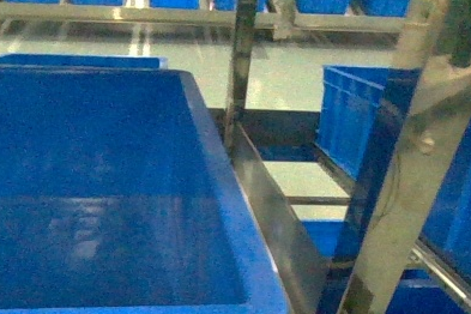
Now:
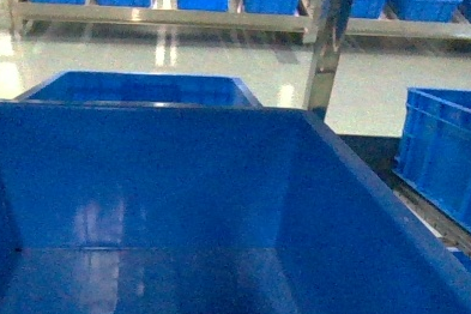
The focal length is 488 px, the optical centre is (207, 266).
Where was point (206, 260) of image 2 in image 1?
[109, 206]
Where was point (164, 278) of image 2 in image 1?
[68, 220]
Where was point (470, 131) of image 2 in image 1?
[362, 97]
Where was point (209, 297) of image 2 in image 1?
[103, 233]
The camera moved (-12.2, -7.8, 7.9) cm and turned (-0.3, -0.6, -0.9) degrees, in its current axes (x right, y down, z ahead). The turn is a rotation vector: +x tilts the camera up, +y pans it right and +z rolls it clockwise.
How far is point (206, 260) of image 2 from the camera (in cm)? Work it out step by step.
In image 1: (109, 206)
Lens distortion: small
Without the rotation = (109, 206) rotated by (0.3, 0.6, 0.9) degrees = (115, 202)
Shift in x = 115 − 206 = -91 px
Pixels from centre = 115 − 207 = -92 px
Depth = (focal length × move right − pixels from centre × move ahead) / shift = (488 × (-12.2) − (-92) × 7.9) / (-91) = (-5953.6 − (-726.8)) / (-91) = -5226.8 / (-91) = 57.4 cm
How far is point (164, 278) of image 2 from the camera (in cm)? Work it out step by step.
In image 1: (68, 220)
Lens distortion: small
Without the rotation = (68, 220) rotated by (0.3, 0.6, 0.9) degrees = (74, 215)
Shift in x = 74 − 164 = -90 px
Pixels from centre = 74 − 207 = -133 px
Depth = (focal length × move right − pixels from centre × move ahead) / shift = (488 × (-12.2) − (-133) × 7.9) / (-90) = (-5953.6 − (-1050.7)) / (-90) = -4902.9 / (-90) = 54.5 cm
